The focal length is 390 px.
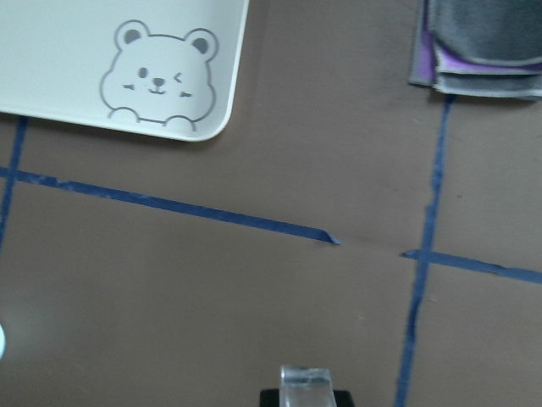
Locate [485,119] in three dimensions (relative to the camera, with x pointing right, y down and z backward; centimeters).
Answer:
(19.0, -7.3, -34.8)

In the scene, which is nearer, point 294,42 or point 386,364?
point 386,364

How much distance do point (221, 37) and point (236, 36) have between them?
0.015m

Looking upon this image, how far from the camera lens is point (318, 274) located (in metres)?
0.351

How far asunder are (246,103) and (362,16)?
134 millimetres

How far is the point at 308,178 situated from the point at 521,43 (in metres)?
0.214

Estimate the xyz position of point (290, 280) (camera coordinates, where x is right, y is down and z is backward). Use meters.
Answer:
(0.016, 0.070, -0.353)

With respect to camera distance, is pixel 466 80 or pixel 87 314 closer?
pixel 466 80

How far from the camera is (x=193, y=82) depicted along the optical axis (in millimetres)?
371

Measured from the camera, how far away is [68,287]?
0.370 metres

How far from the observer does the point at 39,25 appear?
0.389 m

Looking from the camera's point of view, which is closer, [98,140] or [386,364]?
[386,364]

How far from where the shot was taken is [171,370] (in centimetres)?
35.6

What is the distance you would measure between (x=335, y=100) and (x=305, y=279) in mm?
166

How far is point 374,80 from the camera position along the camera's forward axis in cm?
35.8

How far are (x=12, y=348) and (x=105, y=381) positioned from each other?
0.097 m

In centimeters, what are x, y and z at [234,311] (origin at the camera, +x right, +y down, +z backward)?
(-3.4, 9.9, -35.5)

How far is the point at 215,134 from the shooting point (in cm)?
35.6

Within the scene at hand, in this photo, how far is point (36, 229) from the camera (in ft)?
1.233

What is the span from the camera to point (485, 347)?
33.6cm

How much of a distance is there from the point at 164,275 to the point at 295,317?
12.7 centimetres
